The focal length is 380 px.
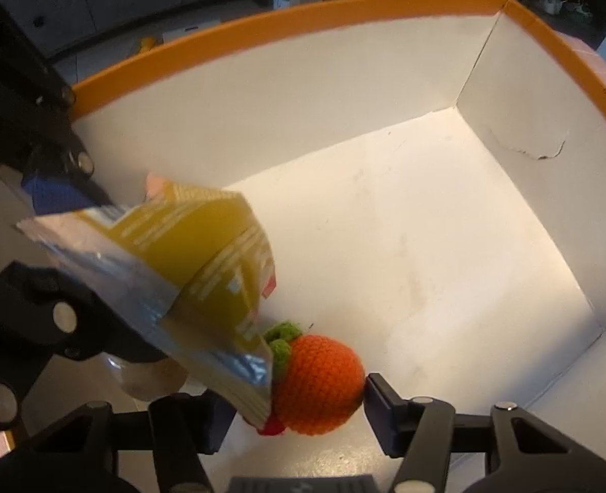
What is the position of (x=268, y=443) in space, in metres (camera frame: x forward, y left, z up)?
(0.183, 0.019, -0.103)

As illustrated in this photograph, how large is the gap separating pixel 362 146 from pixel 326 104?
50mm

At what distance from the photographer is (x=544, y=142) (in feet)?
0.699

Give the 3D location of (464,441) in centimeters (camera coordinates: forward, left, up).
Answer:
(7.6, -3.9, -4.5)

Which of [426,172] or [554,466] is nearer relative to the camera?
[554,466]

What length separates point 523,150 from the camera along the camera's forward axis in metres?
0.235

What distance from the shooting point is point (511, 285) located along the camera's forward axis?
8.81 inches

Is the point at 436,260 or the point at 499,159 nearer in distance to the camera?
the point at 436,260

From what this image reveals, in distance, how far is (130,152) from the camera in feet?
0.585

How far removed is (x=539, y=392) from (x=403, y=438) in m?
0.166

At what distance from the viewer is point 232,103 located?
18.9cm

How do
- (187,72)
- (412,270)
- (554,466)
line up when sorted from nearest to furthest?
1. (554,466)
2. (187,72)
3. (412,270)

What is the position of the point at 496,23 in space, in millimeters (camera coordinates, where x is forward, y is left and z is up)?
(202, -127, 154)

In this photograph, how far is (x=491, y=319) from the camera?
0.215 m

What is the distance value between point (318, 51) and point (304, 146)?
0.245 ft

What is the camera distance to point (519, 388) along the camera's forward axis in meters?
0.195

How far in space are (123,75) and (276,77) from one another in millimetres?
79

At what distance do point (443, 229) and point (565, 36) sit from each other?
444 millimetres

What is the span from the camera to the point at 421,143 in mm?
266

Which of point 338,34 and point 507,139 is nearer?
point 338,34

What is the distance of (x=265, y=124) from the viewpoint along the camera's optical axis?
215 millimetres

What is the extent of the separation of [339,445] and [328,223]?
13.1 centimetres

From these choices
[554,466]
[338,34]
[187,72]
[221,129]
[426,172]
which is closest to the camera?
[554,466]
